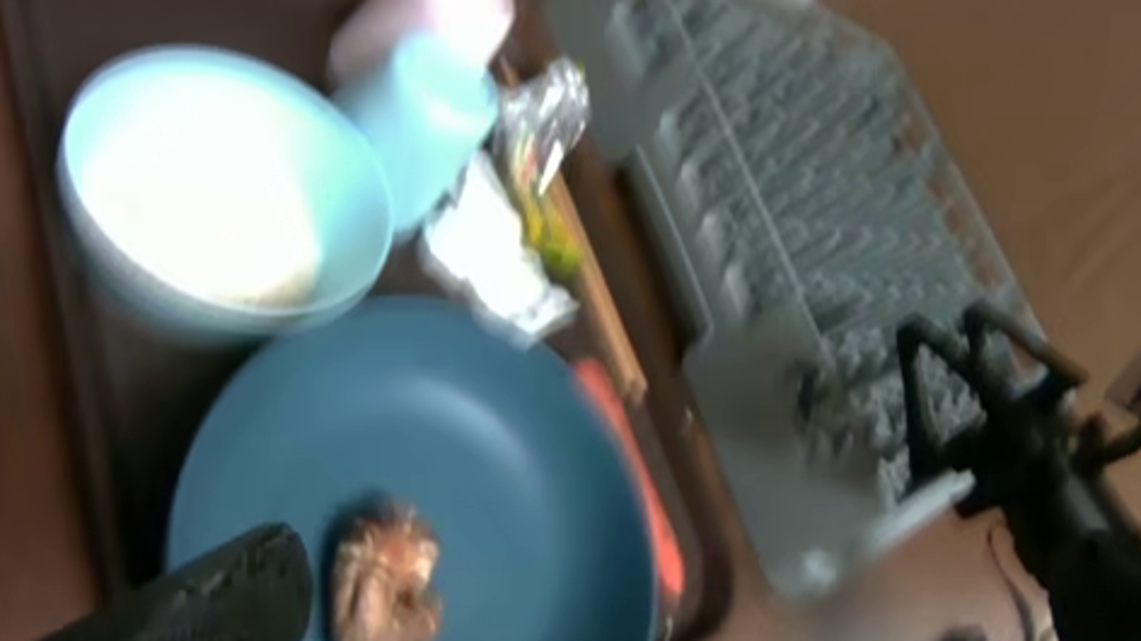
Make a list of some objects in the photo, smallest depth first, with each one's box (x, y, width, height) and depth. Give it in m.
1. light blue bowl: [58, 46, 334, 295]; 0.331 m
2. light blue cup: [334, 34, 164, 201]; 0.345 m
3. red utensil: [575, 358, 112, 244]; 0.438 m
4. crumpled plastic wrapper: [496, 58, 94, 140]; 0.487 m

